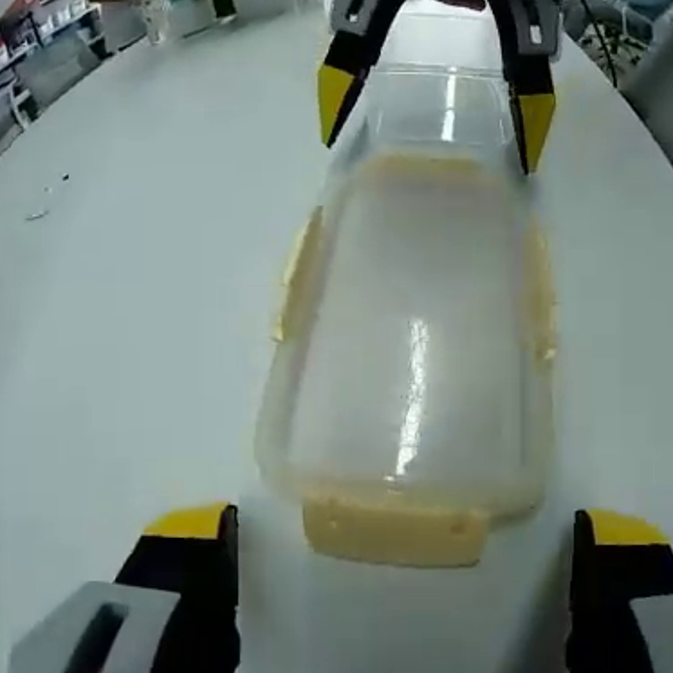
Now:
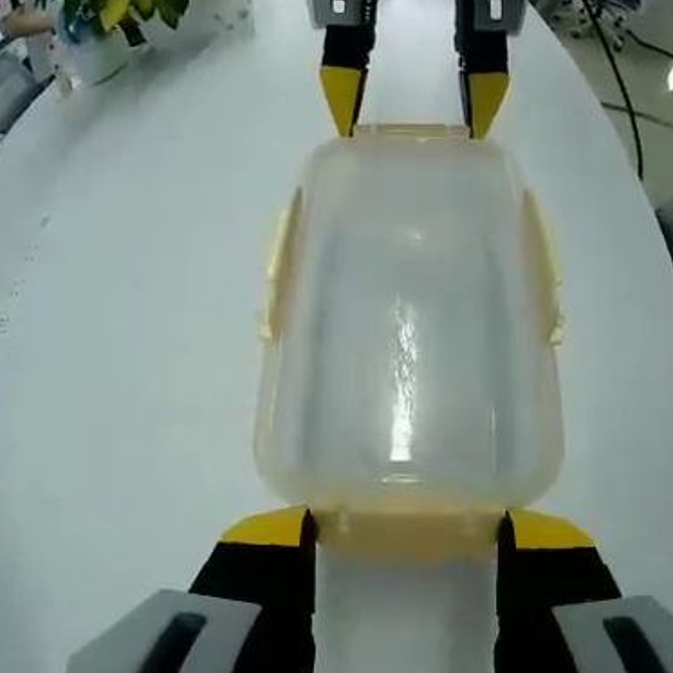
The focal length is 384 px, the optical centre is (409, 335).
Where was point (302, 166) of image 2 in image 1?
hidden
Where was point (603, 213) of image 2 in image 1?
[577, 79]
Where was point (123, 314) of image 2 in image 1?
[232, 100]
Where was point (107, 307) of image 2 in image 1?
[216, 101]
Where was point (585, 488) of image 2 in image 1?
[579, 164]
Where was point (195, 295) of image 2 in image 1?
[295, 86]
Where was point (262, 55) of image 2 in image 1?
hidden
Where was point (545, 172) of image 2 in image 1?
hidden
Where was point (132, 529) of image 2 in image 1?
[198, 187]
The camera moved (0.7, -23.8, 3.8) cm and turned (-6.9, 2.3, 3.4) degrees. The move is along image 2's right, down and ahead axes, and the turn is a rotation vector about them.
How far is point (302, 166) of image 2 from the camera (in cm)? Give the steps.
In image 1: hidden, so can't triangulate
Depth by eye ~ 26.1 cm
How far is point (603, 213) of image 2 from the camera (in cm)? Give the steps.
In image 1: (577, 79)
Lens distortion: too large to triangulate
Depth by eye ~ 25.7 cm
